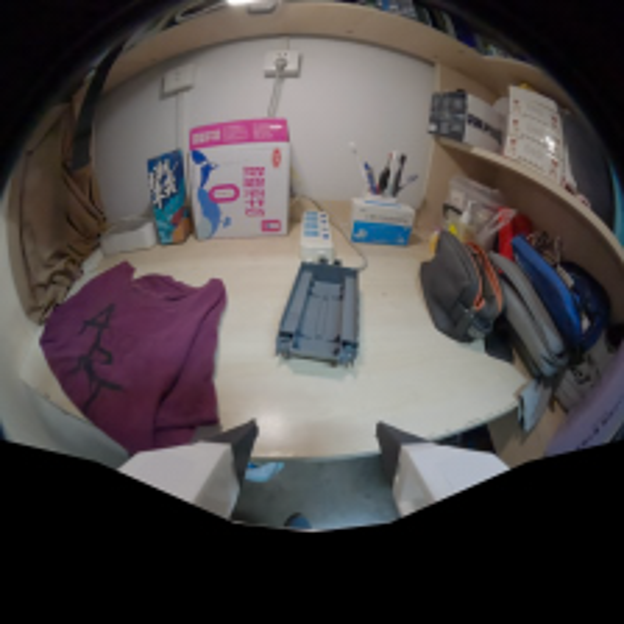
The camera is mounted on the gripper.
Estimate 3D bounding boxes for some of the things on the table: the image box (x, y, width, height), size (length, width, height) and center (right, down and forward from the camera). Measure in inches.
gray plastic tray: [276, 262, 83, 103], [6.6, 3.7, 1.4], [0.6, 0.0, 13.2] in

